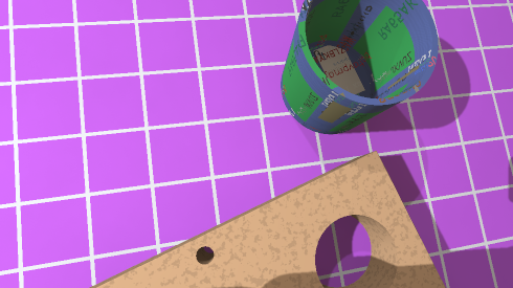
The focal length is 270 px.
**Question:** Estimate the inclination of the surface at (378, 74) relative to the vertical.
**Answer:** 1°.

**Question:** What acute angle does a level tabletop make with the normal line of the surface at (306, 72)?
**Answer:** 1°.

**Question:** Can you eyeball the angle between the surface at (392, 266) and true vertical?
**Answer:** 1°.

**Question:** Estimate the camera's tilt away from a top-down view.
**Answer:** 13°.

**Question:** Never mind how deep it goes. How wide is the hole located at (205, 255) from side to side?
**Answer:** 0.010 m.

